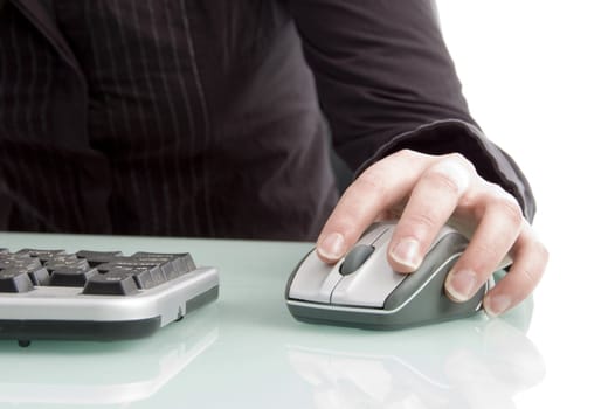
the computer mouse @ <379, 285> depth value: 55.3 cm
